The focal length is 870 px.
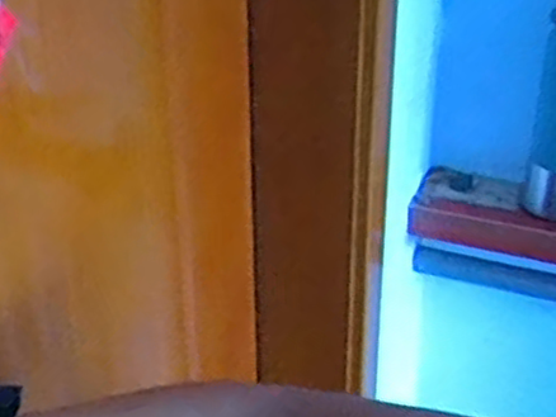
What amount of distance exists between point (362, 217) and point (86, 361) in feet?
0.93

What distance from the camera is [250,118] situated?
0.78 m

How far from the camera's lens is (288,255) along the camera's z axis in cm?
85.1

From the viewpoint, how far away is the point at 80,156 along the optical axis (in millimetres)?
647

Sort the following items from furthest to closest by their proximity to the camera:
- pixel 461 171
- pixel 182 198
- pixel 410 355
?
pixel 410 355 > pixel 461 171 > pixel 182 198

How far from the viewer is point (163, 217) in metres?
0.69

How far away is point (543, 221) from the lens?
0.99 m

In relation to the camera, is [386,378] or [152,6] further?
[386,378]

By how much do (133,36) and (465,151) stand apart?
21.80 inches

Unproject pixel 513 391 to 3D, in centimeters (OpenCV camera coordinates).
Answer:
(30.8, 24.0, 112.6)

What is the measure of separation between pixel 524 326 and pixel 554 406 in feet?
0.38

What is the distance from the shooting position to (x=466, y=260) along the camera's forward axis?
108.4cm

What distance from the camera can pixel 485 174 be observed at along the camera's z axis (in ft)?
3.43

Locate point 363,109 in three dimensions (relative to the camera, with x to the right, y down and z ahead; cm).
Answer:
(7.5, -8.7, 76.0)

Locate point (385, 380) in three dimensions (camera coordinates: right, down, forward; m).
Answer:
(0.147, 0.237, 1.184)

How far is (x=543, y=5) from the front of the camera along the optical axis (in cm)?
92.5

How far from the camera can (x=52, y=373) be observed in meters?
0.70

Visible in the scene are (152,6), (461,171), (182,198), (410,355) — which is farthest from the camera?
(410,355)

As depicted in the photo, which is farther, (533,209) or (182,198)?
(533,209)

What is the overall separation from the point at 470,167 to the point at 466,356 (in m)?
0.26

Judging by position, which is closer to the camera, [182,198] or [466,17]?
[182,198]

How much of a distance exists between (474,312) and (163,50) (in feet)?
2.07
